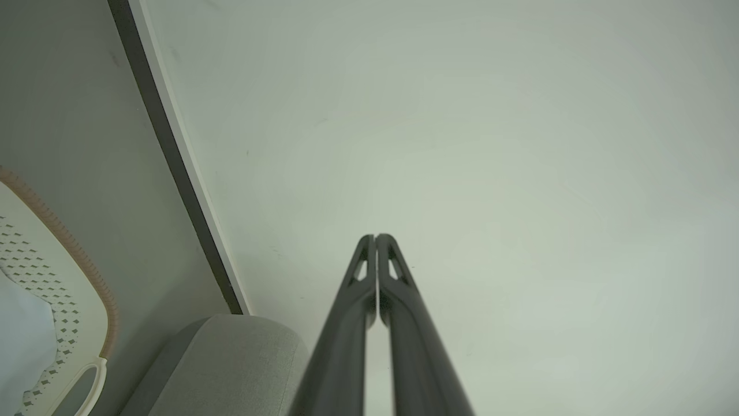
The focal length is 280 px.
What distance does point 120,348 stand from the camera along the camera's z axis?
537mm

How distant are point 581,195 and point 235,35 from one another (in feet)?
2.71

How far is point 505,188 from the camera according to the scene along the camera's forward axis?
66.8cm

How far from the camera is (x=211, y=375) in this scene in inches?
21.72

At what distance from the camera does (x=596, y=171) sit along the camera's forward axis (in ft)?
2.08

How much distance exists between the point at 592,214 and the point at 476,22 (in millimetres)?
538

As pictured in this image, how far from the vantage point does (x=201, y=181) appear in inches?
26.77

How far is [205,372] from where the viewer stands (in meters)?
0.56

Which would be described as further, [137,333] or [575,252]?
[575,252]

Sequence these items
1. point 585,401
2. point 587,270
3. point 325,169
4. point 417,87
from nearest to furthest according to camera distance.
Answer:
point 417,87 → point 325,169 → point 587,270 → point 585,401

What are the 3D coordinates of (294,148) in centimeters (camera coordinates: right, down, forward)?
(-17.0, -16.1, 63.1)

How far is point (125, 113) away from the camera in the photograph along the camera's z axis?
1.769 ft

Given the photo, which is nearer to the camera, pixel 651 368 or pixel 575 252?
pixel 575 252

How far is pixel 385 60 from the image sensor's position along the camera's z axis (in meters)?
0.53

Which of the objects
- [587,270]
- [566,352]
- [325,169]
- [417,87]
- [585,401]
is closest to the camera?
[417,87]

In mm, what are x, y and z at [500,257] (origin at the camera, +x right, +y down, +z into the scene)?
(359, 106, 780)

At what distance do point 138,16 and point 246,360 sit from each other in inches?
27.46

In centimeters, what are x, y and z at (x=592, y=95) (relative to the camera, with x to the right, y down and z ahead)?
(44.4, -25.1, 55.0)

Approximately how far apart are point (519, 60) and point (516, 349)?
93.1cm

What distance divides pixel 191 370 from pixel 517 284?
855 millimetres

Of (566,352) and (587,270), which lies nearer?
(587,270)

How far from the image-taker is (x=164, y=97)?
0.57 meters

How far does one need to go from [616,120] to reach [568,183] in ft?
0.51
